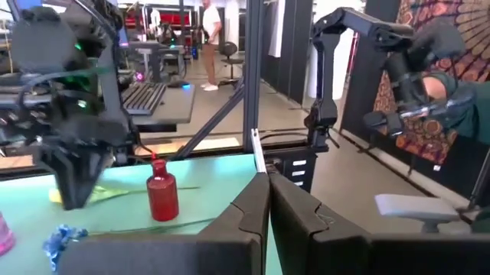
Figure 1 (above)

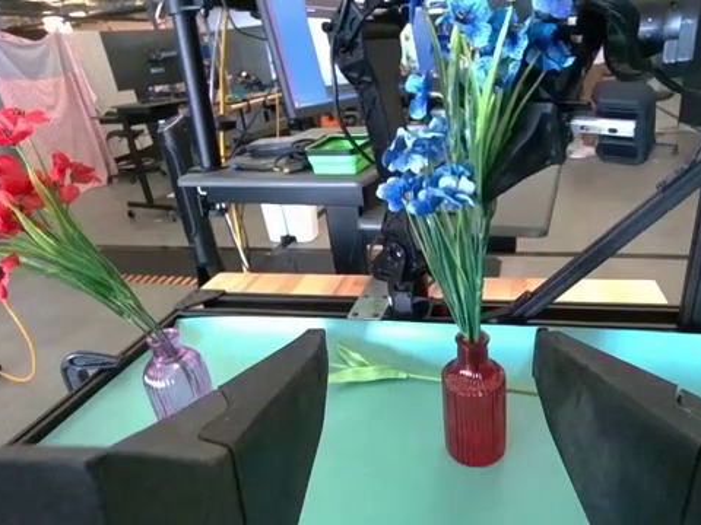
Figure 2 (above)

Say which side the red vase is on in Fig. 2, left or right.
Right.
